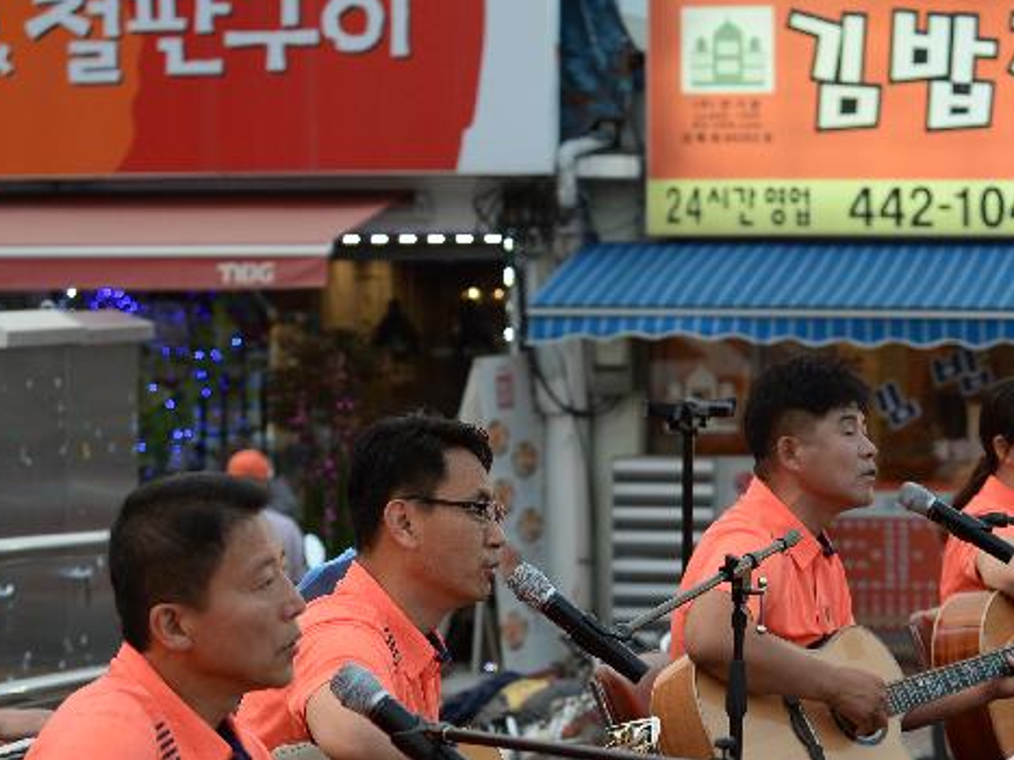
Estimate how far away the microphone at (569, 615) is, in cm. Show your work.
Opposite edges: (510, 571), (643, 679)
Actual size parallel to the image plane ~ 32.8 cm
Size in pixels = sqrt((643 - 510)**2 + (679 - 571)**2) = 171 px
Focal length ~ 2520 px
Depth = focal length * actual size / size in pixels = 2520 * 32.8 / 171 = 483.4 cm
